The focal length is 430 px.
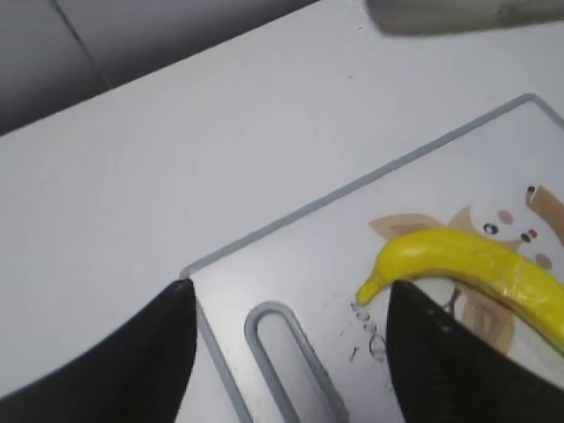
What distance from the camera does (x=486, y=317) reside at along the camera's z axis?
32.3 cm

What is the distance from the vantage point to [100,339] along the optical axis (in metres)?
0.334

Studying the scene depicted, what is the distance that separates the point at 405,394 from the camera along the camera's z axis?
0.345 feet

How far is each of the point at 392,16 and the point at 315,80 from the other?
11.8cm

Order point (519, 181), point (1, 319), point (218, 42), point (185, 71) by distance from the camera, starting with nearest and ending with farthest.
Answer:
point (1, 319) → point (519, 181) → point (185, 71) → point (218, 42)

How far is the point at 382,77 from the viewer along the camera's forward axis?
43.0 centimetres

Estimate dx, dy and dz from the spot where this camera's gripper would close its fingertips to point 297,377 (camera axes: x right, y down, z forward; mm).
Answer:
(7, 97, 194)

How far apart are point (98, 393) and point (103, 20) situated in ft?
1.433

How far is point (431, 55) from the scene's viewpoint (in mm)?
438

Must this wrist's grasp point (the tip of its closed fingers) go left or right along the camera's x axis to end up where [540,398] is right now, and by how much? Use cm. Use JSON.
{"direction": "right", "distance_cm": 3.7}

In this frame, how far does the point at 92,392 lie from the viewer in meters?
0.068

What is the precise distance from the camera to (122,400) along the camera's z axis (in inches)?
2.79

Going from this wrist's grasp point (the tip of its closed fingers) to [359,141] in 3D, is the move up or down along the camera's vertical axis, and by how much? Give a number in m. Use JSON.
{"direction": "up", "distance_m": 0.085}

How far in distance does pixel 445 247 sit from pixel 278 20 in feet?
0.987

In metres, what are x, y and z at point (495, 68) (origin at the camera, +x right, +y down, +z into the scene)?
(0.207, -0.127, 0.427)

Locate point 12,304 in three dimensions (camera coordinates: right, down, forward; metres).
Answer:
(-0.217, 0.085, 0.348)

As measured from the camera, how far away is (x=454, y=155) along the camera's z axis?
1.265ft

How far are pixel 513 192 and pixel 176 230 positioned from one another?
0.287 meters

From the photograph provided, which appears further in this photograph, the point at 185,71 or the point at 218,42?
the point at 218,42

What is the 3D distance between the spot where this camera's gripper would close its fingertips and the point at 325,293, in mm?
223

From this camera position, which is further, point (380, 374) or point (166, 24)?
point (166, 24)

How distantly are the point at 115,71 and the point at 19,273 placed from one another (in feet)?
0.747

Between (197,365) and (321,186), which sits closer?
(197,365)

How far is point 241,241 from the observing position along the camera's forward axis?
360 mm

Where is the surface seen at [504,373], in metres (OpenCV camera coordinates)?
(0.038, 0.030, 0.076)

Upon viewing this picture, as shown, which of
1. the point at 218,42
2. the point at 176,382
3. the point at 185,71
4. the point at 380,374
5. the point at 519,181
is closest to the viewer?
the point at 176,382

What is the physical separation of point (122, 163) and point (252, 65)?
16.2cm
